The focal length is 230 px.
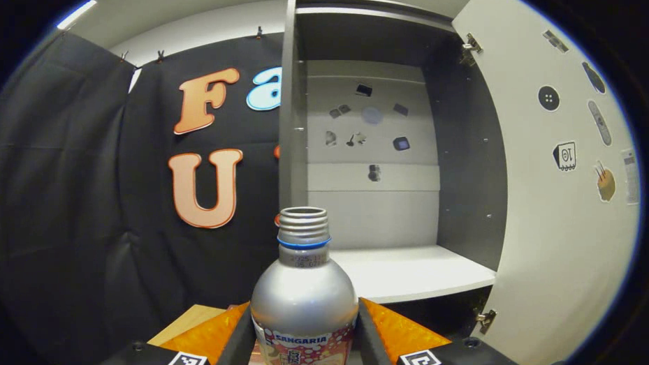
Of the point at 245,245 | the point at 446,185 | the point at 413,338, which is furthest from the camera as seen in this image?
the point at 245,245

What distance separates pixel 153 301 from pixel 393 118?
1.209 meters

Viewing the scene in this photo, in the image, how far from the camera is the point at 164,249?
0.683 meters

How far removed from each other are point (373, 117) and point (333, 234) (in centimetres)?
38.3

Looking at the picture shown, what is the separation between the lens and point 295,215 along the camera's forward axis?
10.3 centimetres

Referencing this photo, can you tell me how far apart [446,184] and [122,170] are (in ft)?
3.777

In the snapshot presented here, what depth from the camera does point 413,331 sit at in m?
0.084

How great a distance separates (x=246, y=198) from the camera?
68.9 cm

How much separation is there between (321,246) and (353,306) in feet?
0.143

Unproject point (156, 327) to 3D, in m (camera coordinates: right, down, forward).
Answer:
(-0.726, 0.712, 0.559)

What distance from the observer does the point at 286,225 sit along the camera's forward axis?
0.339 feet

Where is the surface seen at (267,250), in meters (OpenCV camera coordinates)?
(-0.185, 0.249, 0.676)

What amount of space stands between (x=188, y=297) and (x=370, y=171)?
2.857 ft

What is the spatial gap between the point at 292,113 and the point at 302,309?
27.4 centimetres

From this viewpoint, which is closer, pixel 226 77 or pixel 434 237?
pixel 434 237

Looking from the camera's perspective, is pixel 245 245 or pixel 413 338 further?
pixel 245 245

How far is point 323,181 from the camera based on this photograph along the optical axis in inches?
22.52

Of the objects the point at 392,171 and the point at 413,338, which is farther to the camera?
the point at 392,171

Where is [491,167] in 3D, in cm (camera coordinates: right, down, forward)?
(33.6, -4.2, 35.5)

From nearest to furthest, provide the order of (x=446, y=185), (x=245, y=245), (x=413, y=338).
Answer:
(x=413, y=338) < (x=446, y=185) < (x=245, y=245)

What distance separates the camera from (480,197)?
0.395 metres

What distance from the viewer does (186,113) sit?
0.725 metres

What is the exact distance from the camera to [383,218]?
57.0cm
